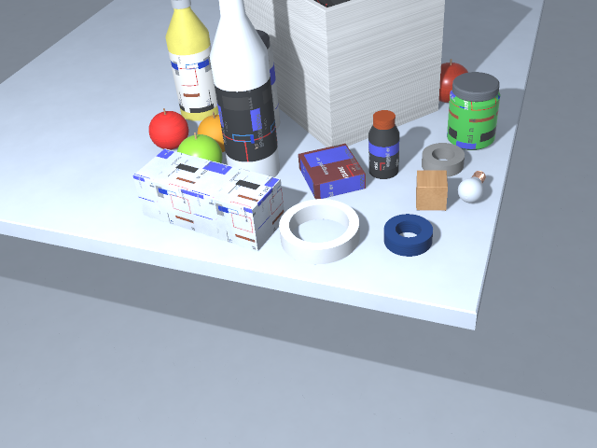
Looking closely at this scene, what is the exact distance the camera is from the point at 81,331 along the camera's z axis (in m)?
2.014

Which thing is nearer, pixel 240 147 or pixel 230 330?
pixel 240 147

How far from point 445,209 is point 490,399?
38.73 inches

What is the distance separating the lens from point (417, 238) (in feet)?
2.776

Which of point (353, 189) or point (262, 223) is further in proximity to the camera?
point (353, 189)

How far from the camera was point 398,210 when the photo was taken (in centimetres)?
92.1

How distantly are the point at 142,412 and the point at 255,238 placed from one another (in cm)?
108.5

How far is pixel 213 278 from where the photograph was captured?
215.0cm

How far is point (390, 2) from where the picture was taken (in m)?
0.949

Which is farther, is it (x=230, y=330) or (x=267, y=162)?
(x=230, y=330)

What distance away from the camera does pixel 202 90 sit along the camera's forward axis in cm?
111.1

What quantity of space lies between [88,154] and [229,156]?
262 mm

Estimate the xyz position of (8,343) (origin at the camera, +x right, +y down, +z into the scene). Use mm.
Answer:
(-845, 347, 2000)

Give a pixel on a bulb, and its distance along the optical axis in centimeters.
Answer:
(472, 188), 90.1 centimeters

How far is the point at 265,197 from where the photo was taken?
2.811ft

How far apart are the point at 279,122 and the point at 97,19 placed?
26.06 inches

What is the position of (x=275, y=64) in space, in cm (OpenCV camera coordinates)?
(-3.6, -25.3, 110.2)

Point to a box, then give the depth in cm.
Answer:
(211,198), 86.0 cm

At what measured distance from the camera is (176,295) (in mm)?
2104
